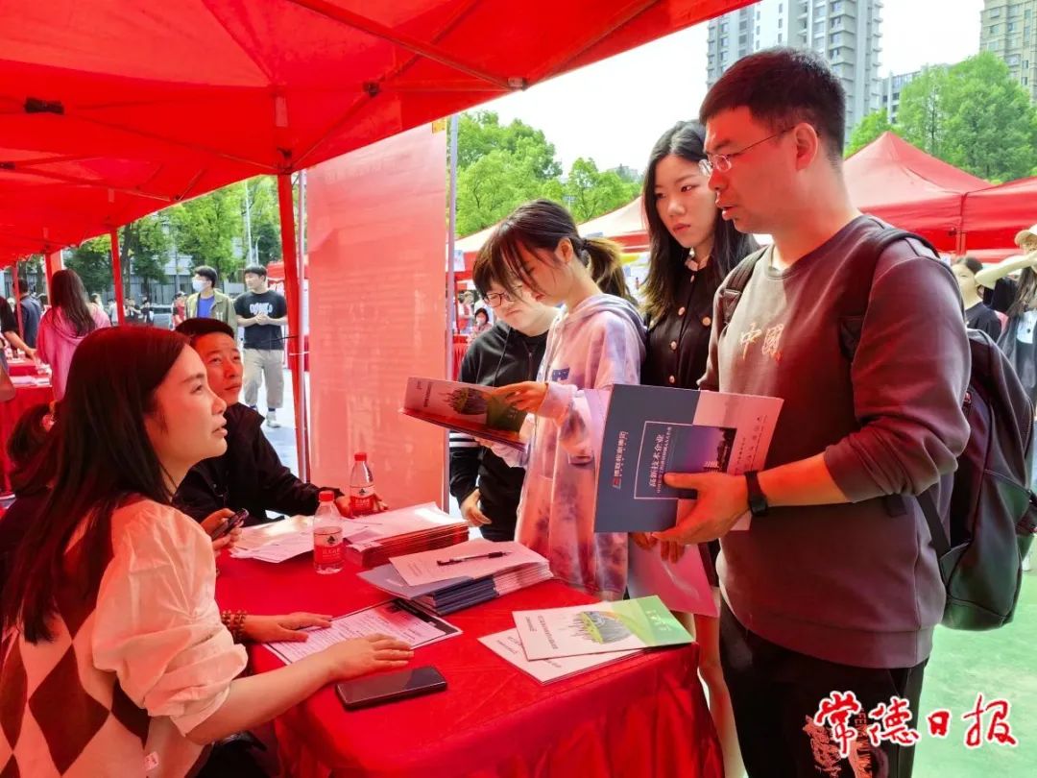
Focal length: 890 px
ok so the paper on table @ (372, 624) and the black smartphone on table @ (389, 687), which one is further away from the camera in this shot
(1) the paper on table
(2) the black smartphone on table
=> (1) the paper on table
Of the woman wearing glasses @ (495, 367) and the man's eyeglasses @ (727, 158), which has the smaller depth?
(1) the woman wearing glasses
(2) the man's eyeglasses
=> (2) the man's eyeglasses
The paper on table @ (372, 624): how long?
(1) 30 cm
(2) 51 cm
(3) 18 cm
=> (1) 30 cm
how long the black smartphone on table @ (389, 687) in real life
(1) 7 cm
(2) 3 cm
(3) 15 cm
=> (3) 15 cm
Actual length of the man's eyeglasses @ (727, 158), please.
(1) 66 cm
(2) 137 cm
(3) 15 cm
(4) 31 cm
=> (3) 15 cm
